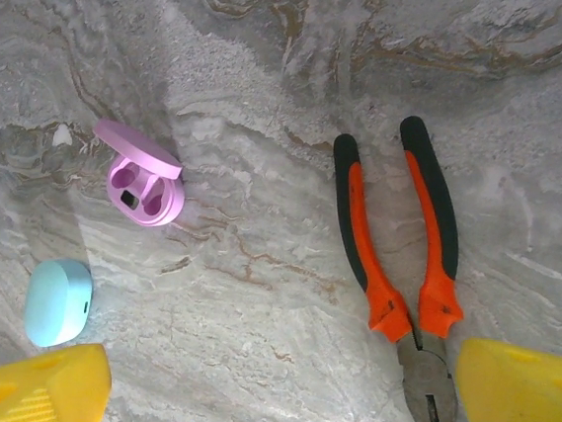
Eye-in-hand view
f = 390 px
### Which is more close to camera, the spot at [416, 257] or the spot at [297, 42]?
the spot at [416, 257]

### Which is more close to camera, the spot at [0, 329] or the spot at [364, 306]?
the spot at [364, 306]

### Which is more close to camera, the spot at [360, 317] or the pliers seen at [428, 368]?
the pliers seen at [428, 368]

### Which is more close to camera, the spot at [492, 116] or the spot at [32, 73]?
the spot at [492, 116]

